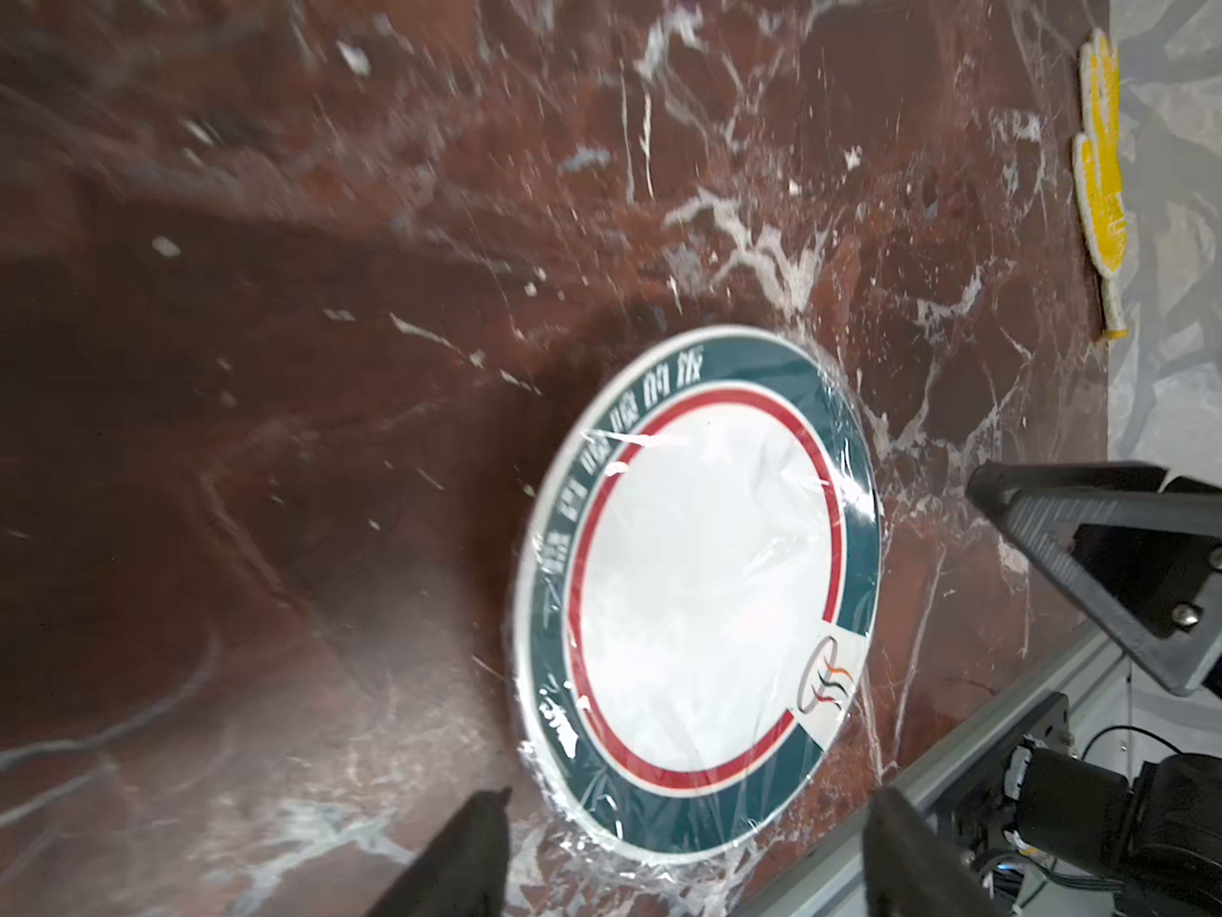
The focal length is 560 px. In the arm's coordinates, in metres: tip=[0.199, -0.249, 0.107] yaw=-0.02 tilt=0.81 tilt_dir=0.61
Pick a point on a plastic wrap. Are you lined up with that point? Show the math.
Plastic wrap: pixel (700, 556)
Spot straight below the gripper: (474, 671)
Gap right in the image ≈ 0.084 m
Gap up in the image ≈ 0.027 m
Image right, in the arm's axes = (cos(yaw), sin(yaw)) = (cos(-0.02), sin(-0.02)) = (1.000, -0.020)
Image up, in the arm's axes = (-sin(yaw), cos(yaw)) = (0.020, 1.000)
Move = gap right * image right + gap up * image up = 0.084 * (1.000, -0.020) + 0.027 * (0.020, 1.000) = (0.085, 0.025) m
Target = tip + move = (0.199, -0.249) + (0.085, 0.025) = (0.284, -0.224) m
Distance to move = sqrt(0.085^2 + 0.025^2) = 0.089 m
Lined up (within 0.02 m)? 0.089 >= 0.02, so no
